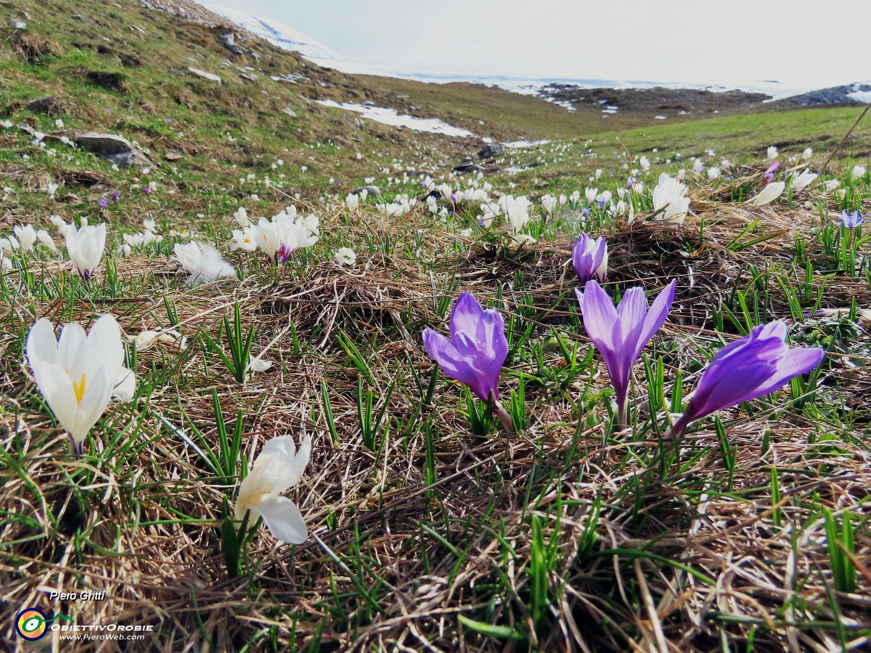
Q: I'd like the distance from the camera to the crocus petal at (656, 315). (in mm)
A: Around 205 millimetres.
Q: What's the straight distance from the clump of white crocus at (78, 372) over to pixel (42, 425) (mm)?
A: Around 54 millimetres.
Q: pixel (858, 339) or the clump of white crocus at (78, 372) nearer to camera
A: The clump of white crocus at (78, 372).
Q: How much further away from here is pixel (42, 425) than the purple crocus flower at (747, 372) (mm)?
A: Around 40 millimetres.
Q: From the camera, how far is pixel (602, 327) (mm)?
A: Around 215 millimetres.
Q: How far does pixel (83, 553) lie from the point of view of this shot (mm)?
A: Around 192 millimetres.
